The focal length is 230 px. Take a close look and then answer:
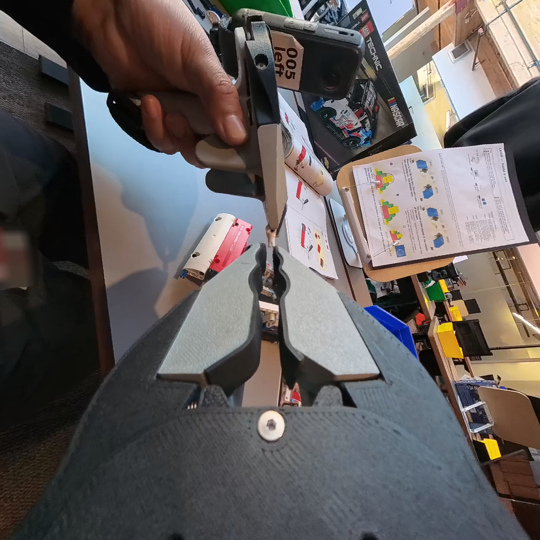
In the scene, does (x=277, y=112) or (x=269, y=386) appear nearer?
(x=277, y=112)

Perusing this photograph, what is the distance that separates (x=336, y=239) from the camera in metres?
0.662

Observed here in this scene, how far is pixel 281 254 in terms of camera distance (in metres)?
0.122

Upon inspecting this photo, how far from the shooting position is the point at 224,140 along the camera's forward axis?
15.2 cm

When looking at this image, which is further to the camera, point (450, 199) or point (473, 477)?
point (450, 199)

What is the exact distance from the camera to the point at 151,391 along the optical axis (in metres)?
0.060

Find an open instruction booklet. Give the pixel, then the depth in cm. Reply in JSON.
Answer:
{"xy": [309, 227], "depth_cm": 52.9}

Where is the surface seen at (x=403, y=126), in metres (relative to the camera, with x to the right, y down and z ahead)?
(0.353, -0.379, 0.599)

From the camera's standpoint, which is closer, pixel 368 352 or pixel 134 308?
pixel 368 352

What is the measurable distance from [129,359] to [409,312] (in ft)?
7.101

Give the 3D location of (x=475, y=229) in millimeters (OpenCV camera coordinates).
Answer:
(536, -105, 591)

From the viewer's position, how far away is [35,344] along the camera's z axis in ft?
0.768

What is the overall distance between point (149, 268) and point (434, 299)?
2140 mm

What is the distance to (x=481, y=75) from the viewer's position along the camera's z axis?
15.235 ft

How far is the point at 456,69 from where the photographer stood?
4818 millimetres

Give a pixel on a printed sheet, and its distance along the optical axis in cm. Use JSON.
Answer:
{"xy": [438, 204], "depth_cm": 59.5}

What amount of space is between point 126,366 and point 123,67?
7.88 inches

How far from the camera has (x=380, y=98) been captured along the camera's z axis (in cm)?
64.0

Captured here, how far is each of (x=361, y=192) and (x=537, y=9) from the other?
6804 mm
